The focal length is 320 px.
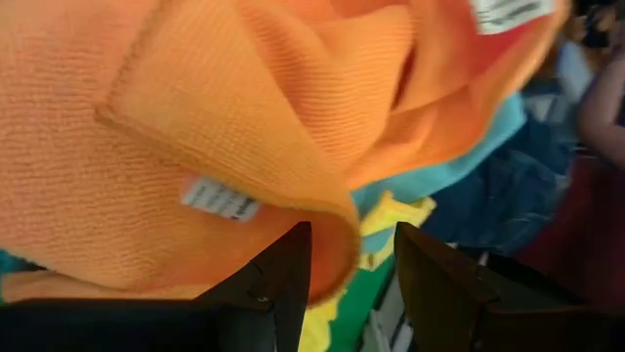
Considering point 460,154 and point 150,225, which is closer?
point 150,225

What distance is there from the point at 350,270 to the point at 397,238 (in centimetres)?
2.1

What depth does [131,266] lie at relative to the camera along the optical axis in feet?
0.341

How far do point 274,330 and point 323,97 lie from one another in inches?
3.03

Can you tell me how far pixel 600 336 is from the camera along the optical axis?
0.034 m

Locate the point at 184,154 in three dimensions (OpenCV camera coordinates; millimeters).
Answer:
(-36, -7, 85)

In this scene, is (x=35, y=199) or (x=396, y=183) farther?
(x=396, y=183)

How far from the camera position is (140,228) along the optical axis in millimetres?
102

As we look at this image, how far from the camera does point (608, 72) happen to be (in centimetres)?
64.8

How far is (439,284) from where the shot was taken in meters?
0.069

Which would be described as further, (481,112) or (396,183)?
(396,183)

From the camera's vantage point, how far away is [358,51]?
116 millimetres

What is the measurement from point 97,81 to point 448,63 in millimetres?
135

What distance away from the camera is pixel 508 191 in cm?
63.2

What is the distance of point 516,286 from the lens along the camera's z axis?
62mm

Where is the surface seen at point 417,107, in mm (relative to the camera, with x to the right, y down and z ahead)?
(51, -36, 157)

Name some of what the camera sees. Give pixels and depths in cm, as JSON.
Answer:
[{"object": "orange towel", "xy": [195, 116], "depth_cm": 8.5}]

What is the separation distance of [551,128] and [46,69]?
78.8cm
